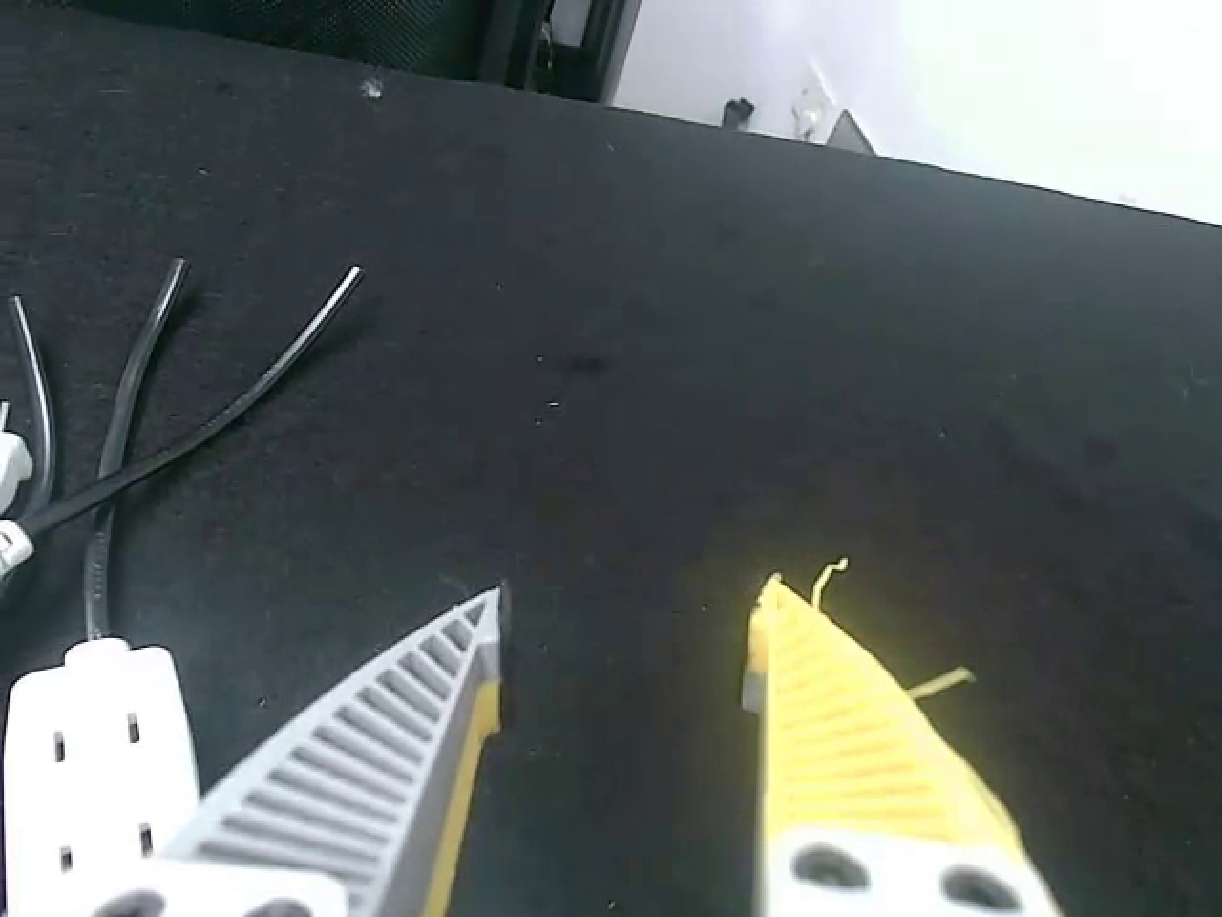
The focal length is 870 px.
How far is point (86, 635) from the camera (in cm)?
19.7
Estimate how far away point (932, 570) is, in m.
0.271
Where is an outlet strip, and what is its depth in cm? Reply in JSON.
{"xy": [86, 767], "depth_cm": 16.4}
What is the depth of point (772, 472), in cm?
28.4
